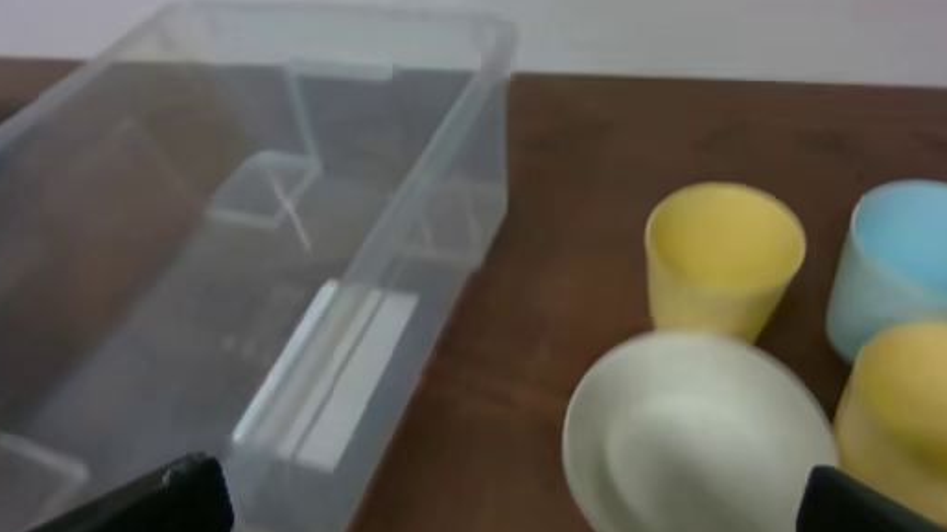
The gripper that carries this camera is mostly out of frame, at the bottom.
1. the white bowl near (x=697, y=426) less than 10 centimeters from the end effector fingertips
no
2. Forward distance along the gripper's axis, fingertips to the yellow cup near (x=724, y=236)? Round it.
0.24 meters
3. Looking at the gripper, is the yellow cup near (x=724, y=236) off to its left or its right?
right
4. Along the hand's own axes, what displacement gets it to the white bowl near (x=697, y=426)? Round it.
0.10 meters right / 0.13 meters down / 0.19 meters forward
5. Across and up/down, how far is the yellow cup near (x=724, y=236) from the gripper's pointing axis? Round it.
0.12 meters right / 0.04 meters down
